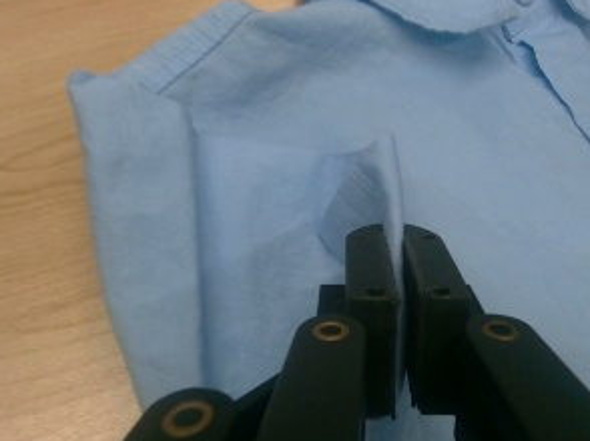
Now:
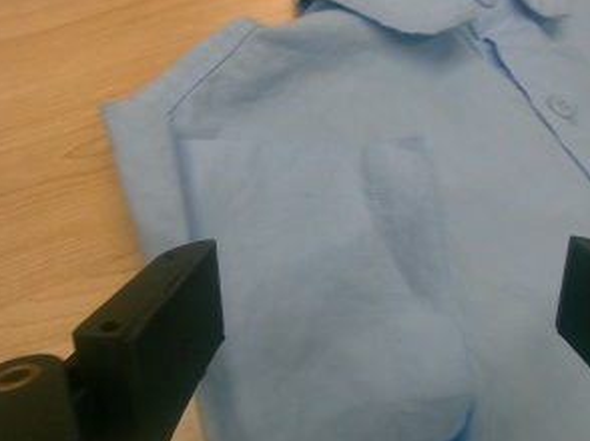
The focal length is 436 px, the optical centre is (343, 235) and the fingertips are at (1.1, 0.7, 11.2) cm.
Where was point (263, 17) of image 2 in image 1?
[258, 2]
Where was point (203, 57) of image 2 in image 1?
[182, 47]
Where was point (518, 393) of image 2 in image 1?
out of view
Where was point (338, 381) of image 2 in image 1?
out of view
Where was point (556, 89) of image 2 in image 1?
out of view
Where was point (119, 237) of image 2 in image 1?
[62, 279]
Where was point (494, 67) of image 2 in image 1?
[531, 75]
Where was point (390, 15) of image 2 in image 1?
[413, 8]
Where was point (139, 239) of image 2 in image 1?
[103, 278]
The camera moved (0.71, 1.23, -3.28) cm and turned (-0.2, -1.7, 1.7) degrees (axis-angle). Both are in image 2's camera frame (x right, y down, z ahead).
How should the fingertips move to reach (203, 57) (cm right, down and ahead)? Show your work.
Match in image 1: (182, 47)
Lens distortion: small
Corrected for the turn = (182, 47) rotated by (0.2, 1.7, -1.7) degrees = (191, 52)
Parallax in x = 191 - 203 = -12 px
Pixels from centre = 191 - 343 = -152 px
Depth = (focal length × move right - pixels from centre × move ahead) / parallax = (436 × 0.71 - (-152) × (-3.28)) / (-12) = (309.56 - 498.56) / (-12) = -189 / (-12) = 15.8 cm
Right of the camera = (x - centre x) × depth / focal length = (203 - 343) × 15.8 / 436 = -5.1 cm
Down from the camera = (y - centre y) × depth / focal length = (57 - 235) × 15.8 / 436 = -6.5 cm
From the fingertips = (right, down, depth) - fingertips = (-5.1, -6.5, 15.8) - (1.1, 0.7, 11.2) = (-6.2, -7.2, 4.6) cm
Would closing now pinch that exact spot? no
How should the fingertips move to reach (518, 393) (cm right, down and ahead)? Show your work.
Match in image 1: out of view, so can't triangulate
Depth ≈ 14.0 cm
Right of the camera = (x - centre x) × depth / focal length = (518 - 343) × 14.0 / 436 = 5.6 cm
Down from the camera = (y - centre y) × depth / focal length = (393 - 235) × 14.0 / 436 = 5.1 cm
From the fingertips = (right, down, depth) - fingertips = (5.6, 5.1, 14.0) - (1.1, 0.7, 11.2) = (4.5, 4.4, 2.8) cm
Would closing now pinch that exact spot? no
